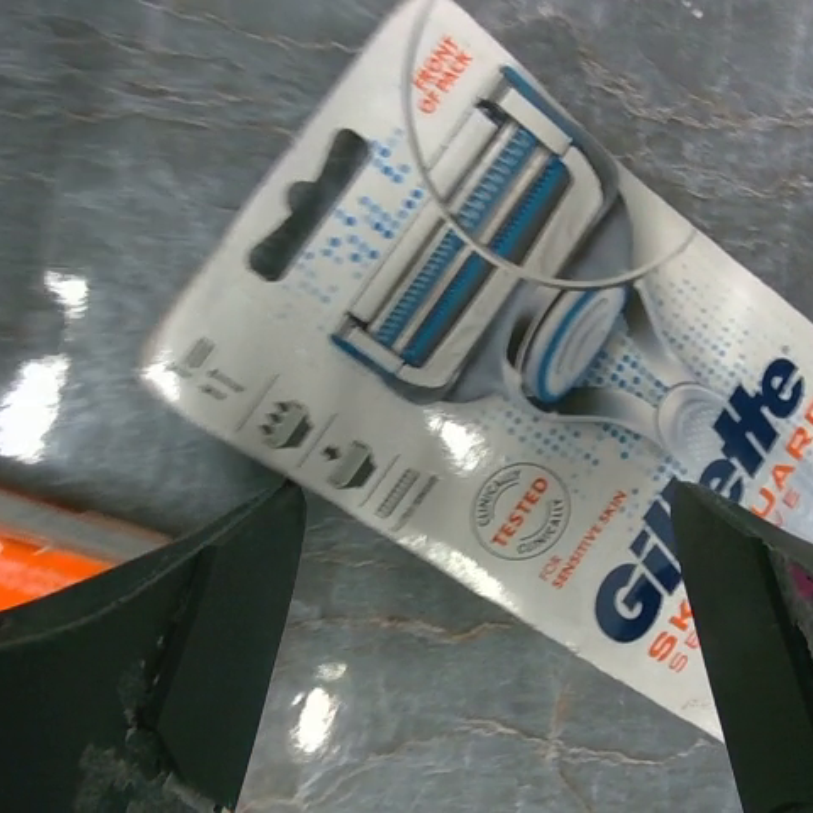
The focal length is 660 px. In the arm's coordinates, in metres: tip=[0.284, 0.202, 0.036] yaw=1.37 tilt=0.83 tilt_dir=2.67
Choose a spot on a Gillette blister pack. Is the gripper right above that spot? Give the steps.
Gillette blister pack: at (510, 424)
Going straight down, the gripper lands at: (483, 498)
Gap right in the image ≈ 0.006 m
Gap up in the image ≈ 0.016 m
Image right, in the arm's axes = (cos(yaw), sin(yaw)) = (cos(1.37), sin(1.37)) = (0.199, 0.980)
Image up, in the arm's axes = (-sin(yaw), cos(yaw)) = (-0.980, 0.199)
Move = gap right × image right + gap up × image up = 0.006 × (0.199, 0.980) + 0.016 × (-0.980, 0.199) = (-0.014, 0.009) m
New position = tip + move = (0.284, 0.202) + (-0.014, 0.009) = (0.270, 0.211) m
Distance to move = √((-0.014)² + 0.009²) = 0.017 m
Lined up (within 0.02 m)? 0.017 < 0.02, so yes
